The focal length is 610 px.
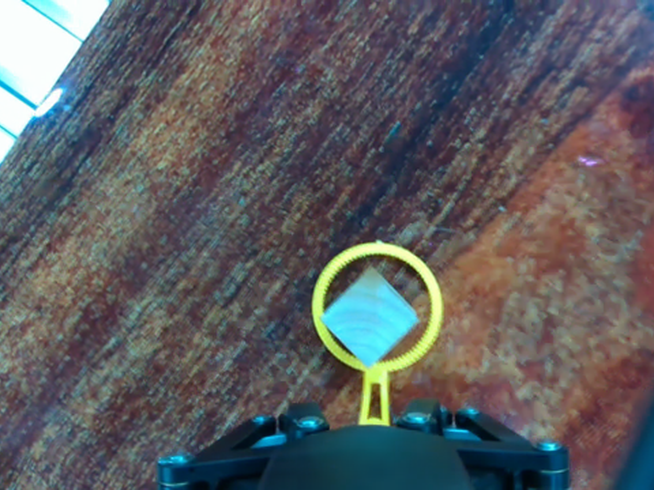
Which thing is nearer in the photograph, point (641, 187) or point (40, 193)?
point (641, 187)

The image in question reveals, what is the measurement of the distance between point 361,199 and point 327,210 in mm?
17

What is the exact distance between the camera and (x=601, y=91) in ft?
0.930

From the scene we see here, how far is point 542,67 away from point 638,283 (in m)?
0.111

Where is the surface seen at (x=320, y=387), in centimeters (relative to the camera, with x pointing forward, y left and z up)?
(29.4, 0.3, -6.8)

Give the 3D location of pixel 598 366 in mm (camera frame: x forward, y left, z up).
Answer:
(282, -128, -57)

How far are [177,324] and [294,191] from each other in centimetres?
8.5

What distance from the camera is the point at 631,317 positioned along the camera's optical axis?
281 mm

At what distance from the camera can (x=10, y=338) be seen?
12.08 inches

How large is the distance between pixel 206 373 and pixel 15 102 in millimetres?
159

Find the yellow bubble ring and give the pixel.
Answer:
(378,249)

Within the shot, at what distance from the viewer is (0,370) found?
0.307m

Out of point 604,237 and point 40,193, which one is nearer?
point 604,237

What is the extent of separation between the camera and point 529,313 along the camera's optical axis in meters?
0.285

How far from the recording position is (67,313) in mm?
304

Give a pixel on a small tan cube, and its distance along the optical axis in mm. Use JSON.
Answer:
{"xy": [369, 324], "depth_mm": 261}

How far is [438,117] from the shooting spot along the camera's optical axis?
0.290 metres

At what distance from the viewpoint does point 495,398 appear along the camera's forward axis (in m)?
0.286
